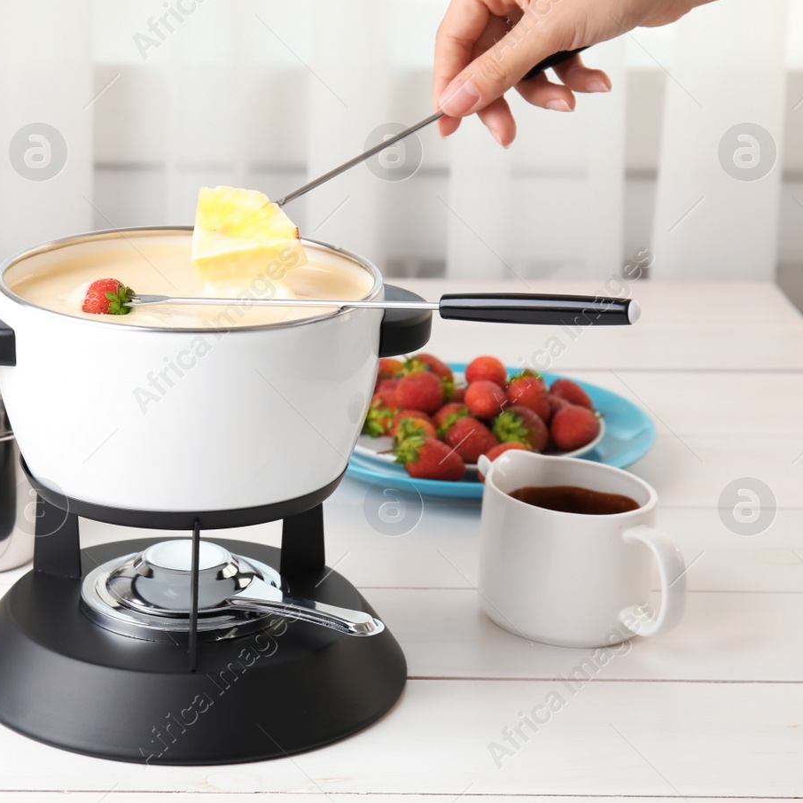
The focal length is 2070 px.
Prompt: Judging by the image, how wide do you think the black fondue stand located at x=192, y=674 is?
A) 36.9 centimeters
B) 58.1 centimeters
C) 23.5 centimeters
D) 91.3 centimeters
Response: C)

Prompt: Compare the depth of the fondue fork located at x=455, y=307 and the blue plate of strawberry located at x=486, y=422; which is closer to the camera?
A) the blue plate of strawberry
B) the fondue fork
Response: B)

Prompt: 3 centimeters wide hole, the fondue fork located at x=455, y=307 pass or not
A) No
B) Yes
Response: B)

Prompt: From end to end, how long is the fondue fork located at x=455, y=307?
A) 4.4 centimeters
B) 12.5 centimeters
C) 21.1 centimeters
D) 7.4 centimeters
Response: C)

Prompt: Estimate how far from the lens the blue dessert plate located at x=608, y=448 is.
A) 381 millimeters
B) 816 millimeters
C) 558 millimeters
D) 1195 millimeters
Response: D)

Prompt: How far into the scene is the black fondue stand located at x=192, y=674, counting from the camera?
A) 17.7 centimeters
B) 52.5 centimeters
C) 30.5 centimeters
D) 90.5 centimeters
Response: D)

